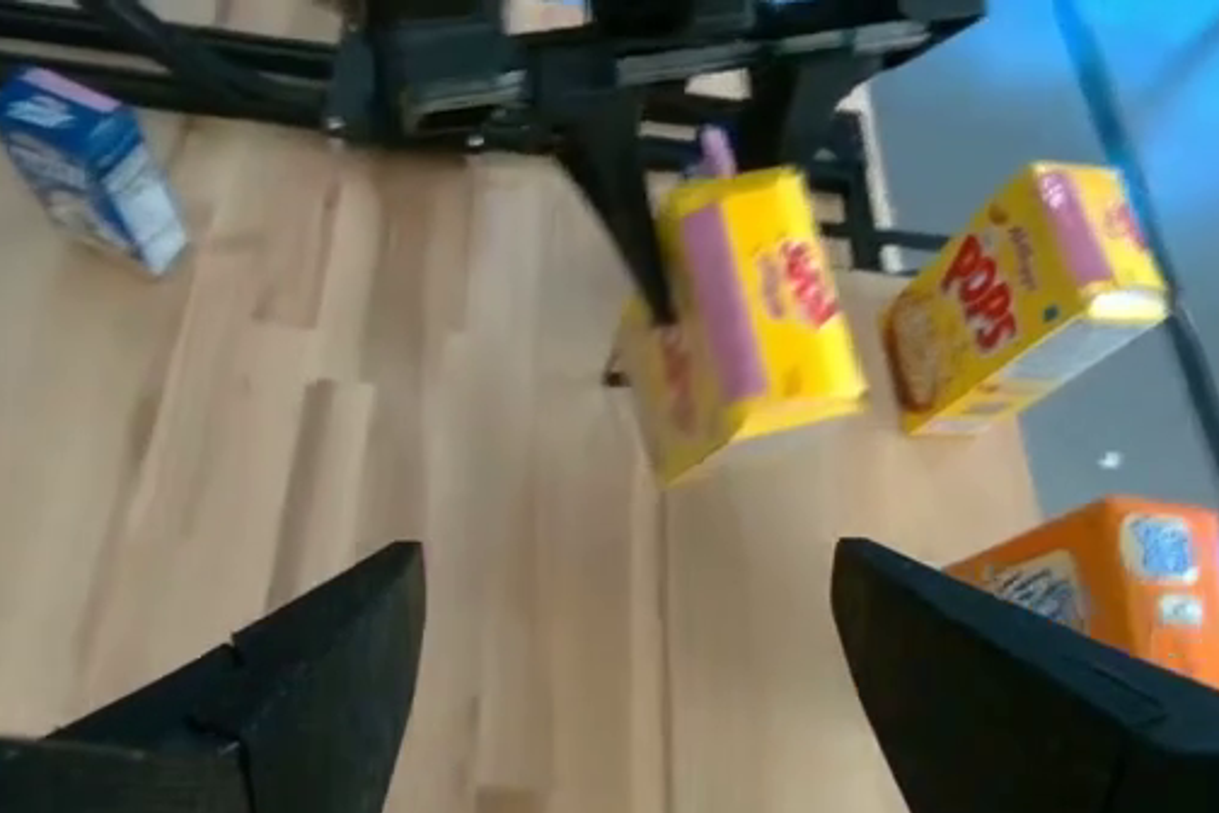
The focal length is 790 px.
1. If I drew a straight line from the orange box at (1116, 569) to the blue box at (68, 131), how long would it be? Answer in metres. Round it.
0.53
